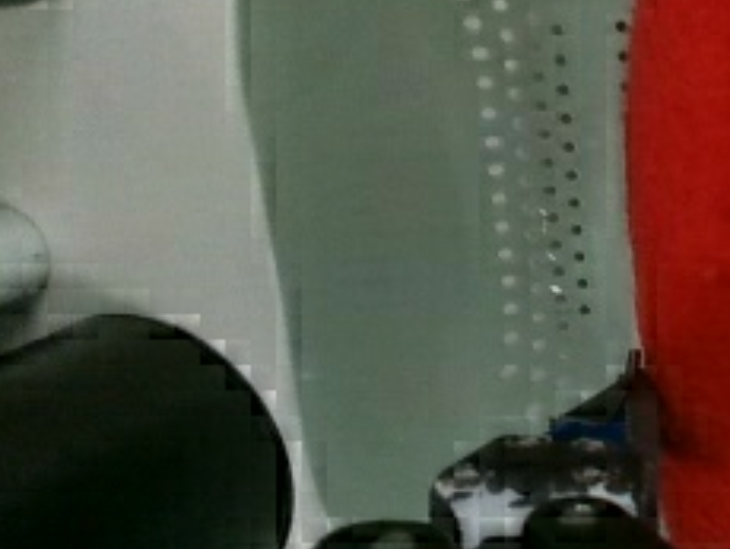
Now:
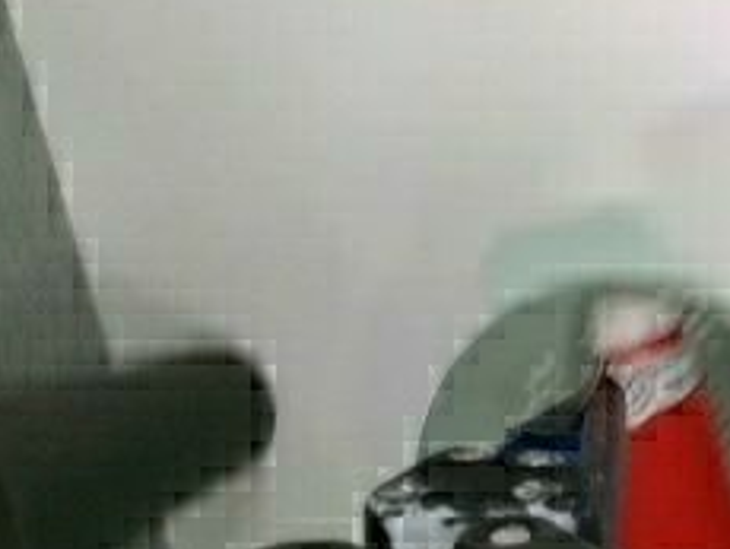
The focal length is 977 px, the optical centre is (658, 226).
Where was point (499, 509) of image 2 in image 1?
on the gripper
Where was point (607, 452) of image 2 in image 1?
on the gripper
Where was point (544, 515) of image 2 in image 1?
on the gripper
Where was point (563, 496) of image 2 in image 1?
on the gripper
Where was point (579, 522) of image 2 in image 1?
on the gripper
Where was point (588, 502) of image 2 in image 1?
on the gripper
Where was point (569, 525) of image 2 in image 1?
on the gripper
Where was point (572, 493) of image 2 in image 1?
on the gripper
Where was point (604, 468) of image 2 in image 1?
on the gripper
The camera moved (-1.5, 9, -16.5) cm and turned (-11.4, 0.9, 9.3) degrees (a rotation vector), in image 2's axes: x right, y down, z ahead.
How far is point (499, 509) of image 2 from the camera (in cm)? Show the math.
Match in image 1: it moves with the camera, so can't triangulate
Depth ≈ 10.9 cm
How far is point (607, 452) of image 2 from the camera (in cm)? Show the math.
Match in image 1: it moves with the camera, so can't triangulate
Depth ≈ 13.0 cm
